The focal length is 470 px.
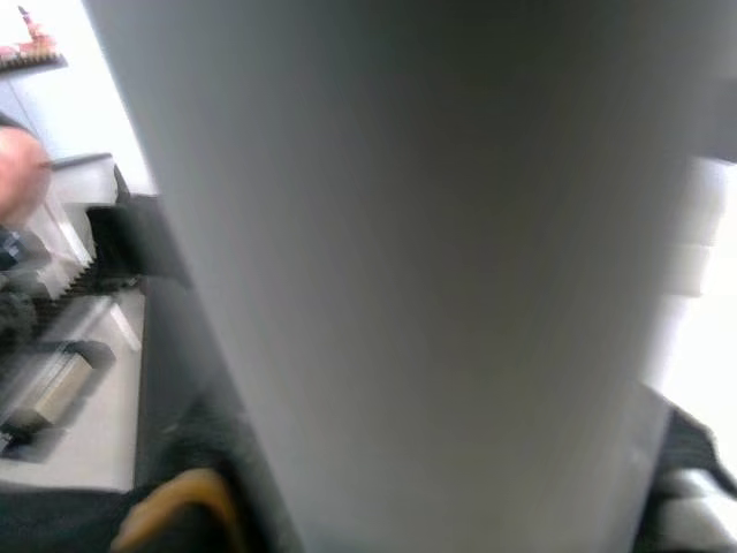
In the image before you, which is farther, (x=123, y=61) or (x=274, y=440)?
(x=274, y=440)

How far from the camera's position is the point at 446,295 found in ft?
0.158

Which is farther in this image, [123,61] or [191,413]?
[191,413]

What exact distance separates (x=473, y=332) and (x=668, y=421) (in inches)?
1.49

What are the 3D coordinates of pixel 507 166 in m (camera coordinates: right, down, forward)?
(0.013, -0.010, 0.043)

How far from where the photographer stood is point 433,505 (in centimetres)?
6.2

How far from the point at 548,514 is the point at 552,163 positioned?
1.86 inches

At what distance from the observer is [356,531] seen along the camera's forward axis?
0.068 meters

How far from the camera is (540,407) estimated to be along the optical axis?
2.18 inches

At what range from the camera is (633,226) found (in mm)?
46

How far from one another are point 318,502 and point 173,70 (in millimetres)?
57

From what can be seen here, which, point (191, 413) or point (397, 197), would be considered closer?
point (397, 197)

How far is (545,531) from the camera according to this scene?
0.064 meters

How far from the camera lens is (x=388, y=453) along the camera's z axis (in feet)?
0.190

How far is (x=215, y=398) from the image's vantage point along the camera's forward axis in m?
0.066

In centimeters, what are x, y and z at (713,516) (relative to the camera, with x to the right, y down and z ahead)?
(4.5, 3.2, 6.1)

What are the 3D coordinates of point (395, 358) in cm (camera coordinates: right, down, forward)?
(0.3, 1.0, 5.2)

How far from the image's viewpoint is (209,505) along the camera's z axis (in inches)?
2.47

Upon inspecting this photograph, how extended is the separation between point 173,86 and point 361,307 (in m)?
0.028

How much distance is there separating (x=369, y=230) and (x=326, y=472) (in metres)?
0.035
